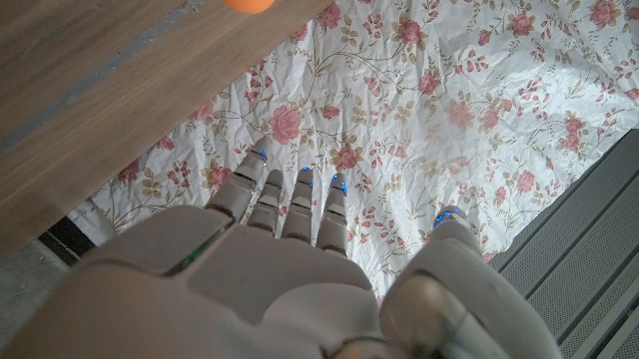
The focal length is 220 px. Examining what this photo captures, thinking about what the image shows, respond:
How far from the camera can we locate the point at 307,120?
558 mm

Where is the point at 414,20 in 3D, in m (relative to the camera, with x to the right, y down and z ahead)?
(0.226, -0.383, 0.552)

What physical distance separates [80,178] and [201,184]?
0.627 feet

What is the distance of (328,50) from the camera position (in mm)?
544

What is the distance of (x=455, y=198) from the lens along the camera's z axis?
627 mm

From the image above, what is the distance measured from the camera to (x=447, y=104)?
586 millimetres

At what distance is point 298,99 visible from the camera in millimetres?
547

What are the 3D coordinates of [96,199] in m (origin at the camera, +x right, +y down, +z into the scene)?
(-0.495, 0.024, 0.487)

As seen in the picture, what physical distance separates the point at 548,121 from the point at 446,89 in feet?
1.150

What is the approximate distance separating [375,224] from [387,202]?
0.065m

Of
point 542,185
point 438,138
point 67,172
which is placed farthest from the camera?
point 542,185

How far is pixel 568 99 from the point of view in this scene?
645 mm

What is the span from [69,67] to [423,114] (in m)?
0.639

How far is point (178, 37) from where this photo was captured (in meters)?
0.289

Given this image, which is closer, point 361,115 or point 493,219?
point 361,115

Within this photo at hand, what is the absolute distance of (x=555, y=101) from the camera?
0.640 m

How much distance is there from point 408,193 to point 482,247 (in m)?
0.271

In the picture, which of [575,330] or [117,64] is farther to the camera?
[575,330]

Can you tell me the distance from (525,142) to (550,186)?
16.2 cm

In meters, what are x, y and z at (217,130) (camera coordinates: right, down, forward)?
(-0.245, -0.123, 0.515)

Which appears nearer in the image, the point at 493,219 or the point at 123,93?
the point at 123,93

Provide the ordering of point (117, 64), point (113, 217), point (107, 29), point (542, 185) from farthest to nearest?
1. point (542, 185)
2. point (113, 217)
3. point (117, 64)
4. point (107, 29)

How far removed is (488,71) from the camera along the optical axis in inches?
23.02
